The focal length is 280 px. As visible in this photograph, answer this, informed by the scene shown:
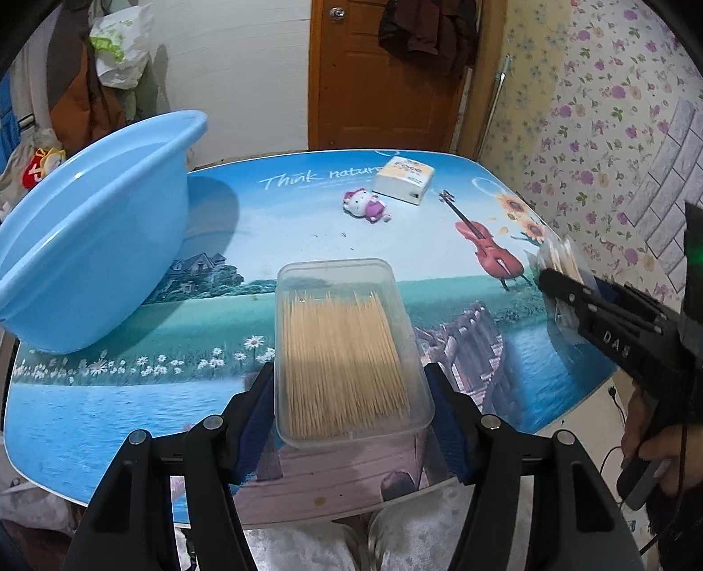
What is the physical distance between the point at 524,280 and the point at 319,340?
17.3 cm

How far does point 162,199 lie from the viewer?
123 mm

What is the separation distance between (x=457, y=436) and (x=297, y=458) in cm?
7.3

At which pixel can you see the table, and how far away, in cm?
(129, 396), 11.0 cm

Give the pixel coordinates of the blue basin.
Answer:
(84, 244)

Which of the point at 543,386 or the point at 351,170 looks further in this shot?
the point at 351,170

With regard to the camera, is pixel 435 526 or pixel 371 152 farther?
pixel 371 152

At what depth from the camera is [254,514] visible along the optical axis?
83 mm

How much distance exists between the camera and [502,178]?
1.282 m

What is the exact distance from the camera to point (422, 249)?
20.5 cm

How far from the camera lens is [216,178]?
0.274 meters

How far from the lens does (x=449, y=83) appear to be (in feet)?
3.947

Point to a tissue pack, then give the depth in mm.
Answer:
(404, 177), 238 mm

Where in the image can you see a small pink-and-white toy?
[366,206]

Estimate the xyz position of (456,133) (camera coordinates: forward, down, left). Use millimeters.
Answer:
(1480, -980, -670)

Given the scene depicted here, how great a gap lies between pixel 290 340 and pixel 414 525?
0.339 ft

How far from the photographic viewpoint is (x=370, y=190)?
261mm

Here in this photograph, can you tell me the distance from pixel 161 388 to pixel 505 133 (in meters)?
1.647

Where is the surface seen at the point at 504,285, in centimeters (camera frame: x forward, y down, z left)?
(18.6, -0.1, -11.6)

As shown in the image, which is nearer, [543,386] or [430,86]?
[543,386]

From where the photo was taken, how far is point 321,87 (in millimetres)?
1144
